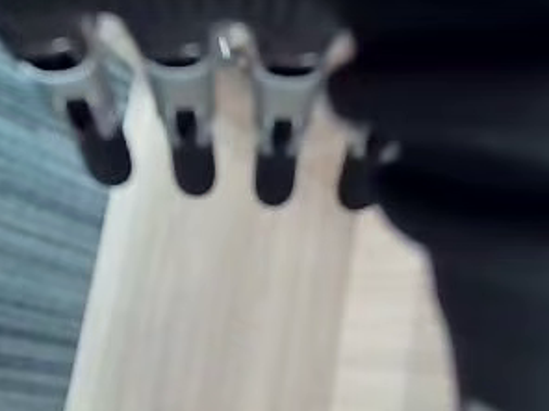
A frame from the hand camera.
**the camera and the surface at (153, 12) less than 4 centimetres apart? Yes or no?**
no

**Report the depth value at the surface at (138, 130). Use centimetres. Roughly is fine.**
59 centimetres

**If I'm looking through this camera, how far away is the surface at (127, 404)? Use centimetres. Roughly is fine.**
50 centimetres

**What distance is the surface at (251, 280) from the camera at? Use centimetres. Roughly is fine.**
63 centimetres

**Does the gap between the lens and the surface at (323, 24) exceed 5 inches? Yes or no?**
no

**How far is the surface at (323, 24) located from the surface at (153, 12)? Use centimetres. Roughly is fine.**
2 centimetres

